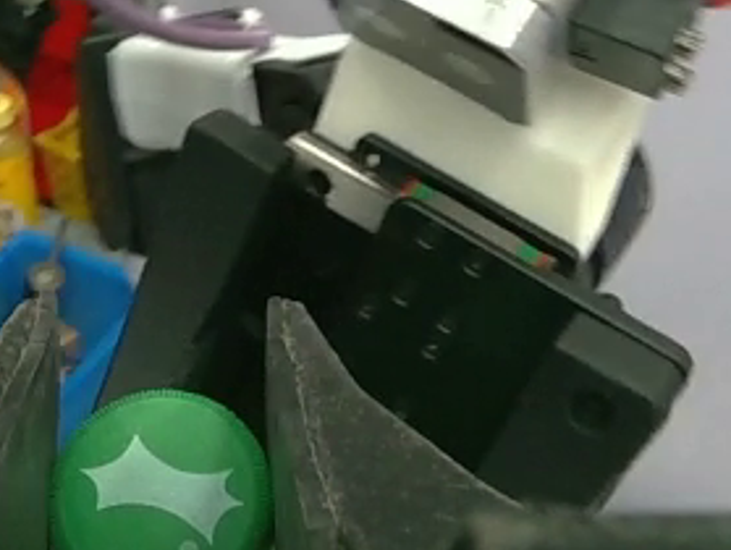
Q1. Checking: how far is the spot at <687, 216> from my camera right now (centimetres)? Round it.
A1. 71 centimeters

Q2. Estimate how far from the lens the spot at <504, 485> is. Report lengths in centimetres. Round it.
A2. 19 centimeters

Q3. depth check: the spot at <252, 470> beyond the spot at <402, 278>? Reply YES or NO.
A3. NO

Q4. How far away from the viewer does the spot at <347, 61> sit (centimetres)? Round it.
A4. 21 centimeters

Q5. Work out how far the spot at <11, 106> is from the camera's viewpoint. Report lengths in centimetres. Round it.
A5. 86 centimeters

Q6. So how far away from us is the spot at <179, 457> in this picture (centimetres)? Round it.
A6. 13 centimeters

